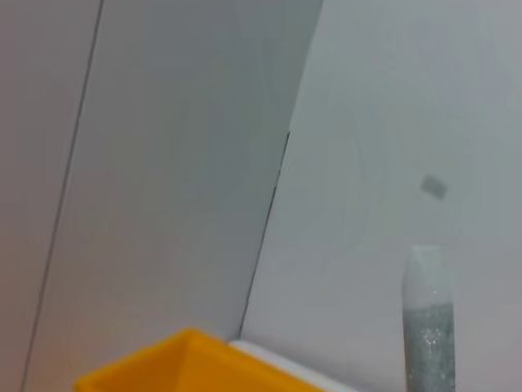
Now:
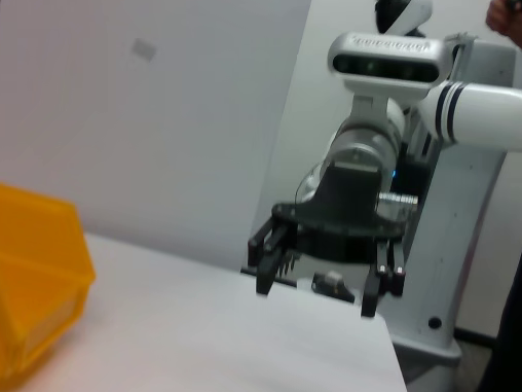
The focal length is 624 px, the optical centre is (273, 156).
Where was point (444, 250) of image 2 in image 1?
out of view
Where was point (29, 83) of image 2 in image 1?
[314, 214]
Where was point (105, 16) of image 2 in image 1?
[396, 148]
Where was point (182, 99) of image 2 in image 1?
[479, 240]
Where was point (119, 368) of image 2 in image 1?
out of view
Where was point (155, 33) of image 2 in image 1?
[451, 167]
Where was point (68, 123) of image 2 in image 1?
[350, 258]
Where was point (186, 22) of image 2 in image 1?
[488, 155]
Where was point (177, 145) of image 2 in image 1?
[471, 292]
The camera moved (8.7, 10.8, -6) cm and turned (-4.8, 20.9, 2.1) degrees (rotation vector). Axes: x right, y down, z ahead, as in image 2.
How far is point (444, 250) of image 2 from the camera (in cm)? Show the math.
In image 1: out of view, so can't triangulate
Depth ~ 203.8 cm
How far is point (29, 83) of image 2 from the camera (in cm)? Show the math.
In image 1: (314, 214)
Lens distortion: small
Without the rotation = (314, 214) rotated by (4.8, -20.9, -2.1) degrees = (82, 165)
Parallax in y = 165 - 83 = 82 px
Pixels from centre = 165 - 156 = 9 px
Depth = (focal length * move down - pixels from centre * move ahead) / parallax = (624 * 10.8 - 9 * (-6)) / 82 = (6739.2 - (-54)) / 82 = 6793.2 / 82 = 82.8 cm
